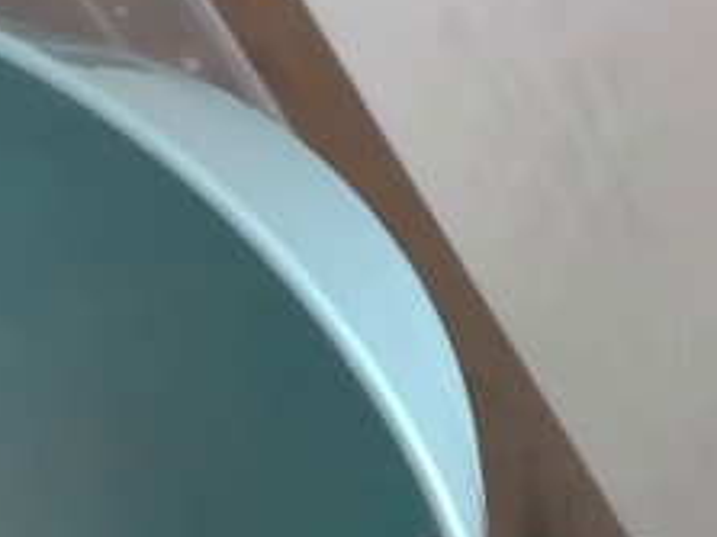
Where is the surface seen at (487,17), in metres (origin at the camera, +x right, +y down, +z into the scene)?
(0.084, -0.162, 0.664)

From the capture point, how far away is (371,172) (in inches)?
27.93

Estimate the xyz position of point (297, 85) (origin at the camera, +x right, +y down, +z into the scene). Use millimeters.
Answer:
(-35, -111, 636)

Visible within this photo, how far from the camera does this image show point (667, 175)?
74.5 cm

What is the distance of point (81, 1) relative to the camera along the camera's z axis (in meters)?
0.340

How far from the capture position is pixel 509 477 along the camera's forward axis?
0.813 meters

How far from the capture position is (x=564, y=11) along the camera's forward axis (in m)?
0.654

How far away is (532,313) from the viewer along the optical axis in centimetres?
87.0

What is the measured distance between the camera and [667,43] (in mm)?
665

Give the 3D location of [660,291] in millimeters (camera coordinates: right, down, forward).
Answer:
(248, 18, 836)

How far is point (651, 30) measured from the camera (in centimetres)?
66.0

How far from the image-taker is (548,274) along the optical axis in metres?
0.834
